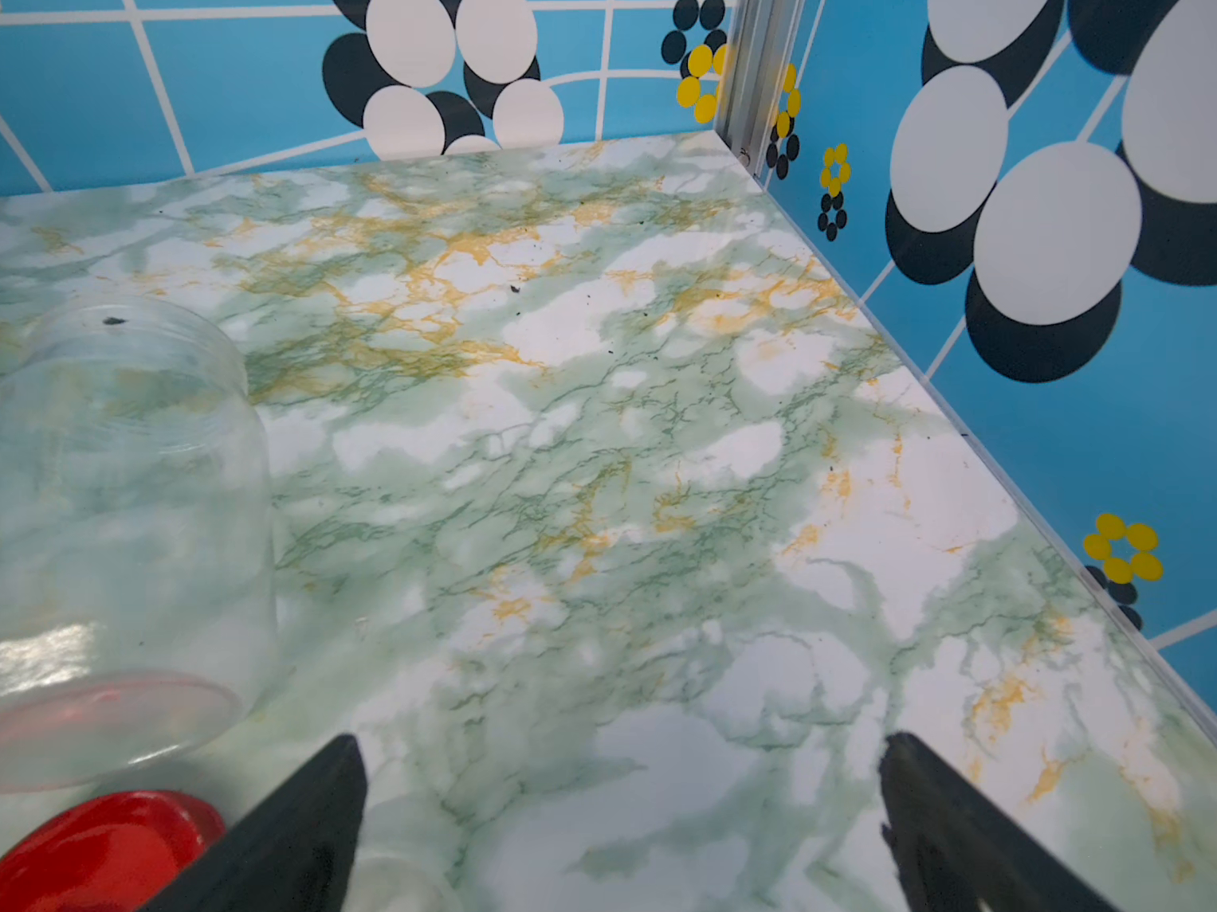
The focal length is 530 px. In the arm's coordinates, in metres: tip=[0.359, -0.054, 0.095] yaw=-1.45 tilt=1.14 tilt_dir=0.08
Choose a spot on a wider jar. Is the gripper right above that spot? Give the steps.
Wider jar: at (88, 651)
Spot straight below the gripper: (591, 828)
Error right in the image ≈ -0.126 m
Error up in the image ≈ 0.026 m
Image right, in the arm's axes = (cos(yaw), sin(yaw)) = (cos(-1.45), sin(-1.45)) = (0.121, -0.993)
Image up, in the arm's axes = (-sin(yaw), cos(yaw)) = (0.993, 0.121)
Move = error right * image right + error up * image up = -0.126 * (0.121, -0.993) + 0.026 * (0.993, 0.121) = (0.011, 0.128) m
New position = tip + move = (0.359, -0.054) + (0.011, 0.128) = (0.370, 0.074) m
Length of the move = sqrt(0.011^2 + 0.128^2) = 0.128 m
Lined up (within 0.02 m)? 0.128 >= 0.02, so no
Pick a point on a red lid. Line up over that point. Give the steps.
Red lid: at (109, 851)
Spot straight below the gripper: (591, 828)
Error right in the image ≈ -0.129 m
Error up in the image ≈ -0.008 m
Image right, in the arm's axes = (cos(yaw), sin(yaw)) = (cos(-1.45), sin(-1.45)) = (0.121, -0.993)
Image up, in the arm's axes = (-sin(yaw), cos(yaw)) = (0.993, 0.121)
Move = error right * image right + error up * image up = -0.129 * (0.121, -0.993) + (-0.008) * (0.993, 0.121) = (-0.024, 0.127) m
New position = tip + move = (0.359, -0.054) + (-0.024, 0.127) = (0.335, 0.073) m
Length of the move = sqrt((-0.024)^2 + 0.127^2) = 0.129 m
Lined up to begin with (within 0.02 m)? 0.129 >= 0.02, so no
